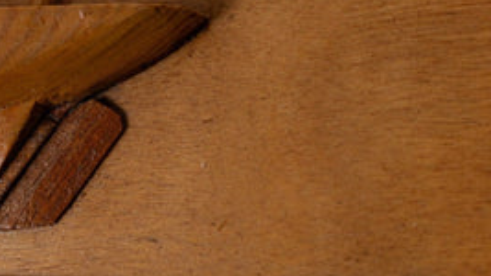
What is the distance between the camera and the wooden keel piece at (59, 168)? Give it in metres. 0.362m, roughly.
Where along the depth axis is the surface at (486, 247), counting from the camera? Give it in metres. It's 0.333m away.
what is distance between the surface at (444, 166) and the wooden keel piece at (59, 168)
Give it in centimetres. It comes to 9.3cm.
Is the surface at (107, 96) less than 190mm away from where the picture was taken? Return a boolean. False
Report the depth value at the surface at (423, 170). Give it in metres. About 0.340m.
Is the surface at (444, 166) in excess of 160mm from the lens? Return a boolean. True
